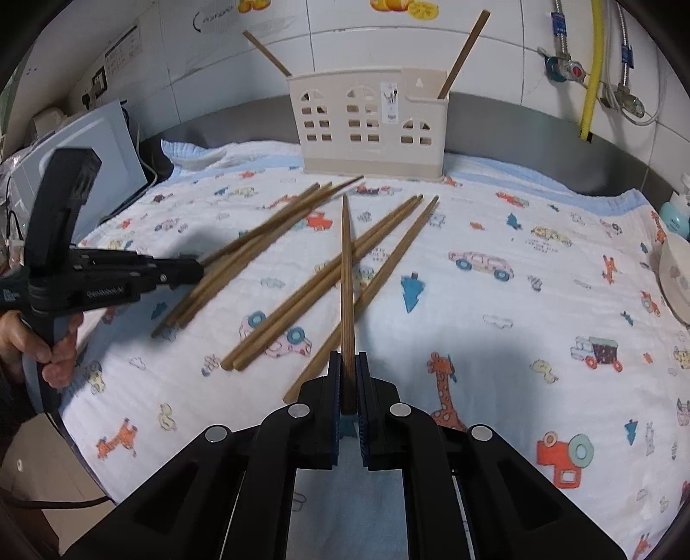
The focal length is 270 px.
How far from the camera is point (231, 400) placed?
0.135 metres

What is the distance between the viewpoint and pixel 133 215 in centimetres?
35.5

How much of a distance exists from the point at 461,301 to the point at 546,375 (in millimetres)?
79

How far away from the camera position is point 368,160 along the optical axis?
0.300 m

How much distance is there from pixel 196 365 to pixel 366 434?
134mm

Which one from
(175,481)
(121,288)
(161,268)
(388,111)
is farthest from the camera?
(388,111)

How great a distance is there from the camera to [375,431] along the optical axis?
0.230 ft

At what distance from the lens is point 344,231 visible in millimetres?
219

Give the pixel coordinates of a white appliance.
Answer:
[112,152]

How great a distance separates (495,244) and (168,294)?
0.970 ft

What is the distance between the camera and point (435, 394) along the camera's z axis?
12.9 centimetres

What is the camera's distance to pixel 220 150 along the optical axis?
0.410 meters

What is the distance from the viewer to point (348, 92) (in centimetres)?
23.6

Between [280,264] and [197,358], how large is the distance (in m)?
0.099

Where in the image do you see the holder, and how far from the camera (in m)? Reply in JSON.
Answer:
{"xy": [370, 122], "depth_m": 0.260}

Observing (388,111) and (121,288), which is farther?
(388,111)

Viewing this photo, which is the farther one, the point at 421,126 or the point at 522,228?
the point at 421,126

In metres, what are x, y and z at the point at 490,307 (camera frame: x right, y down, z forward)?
(0.100, 0.010, 0.163)

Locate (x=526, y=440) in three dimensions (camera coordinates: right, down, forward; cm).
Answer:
(9.7, 7.9, 10.0)
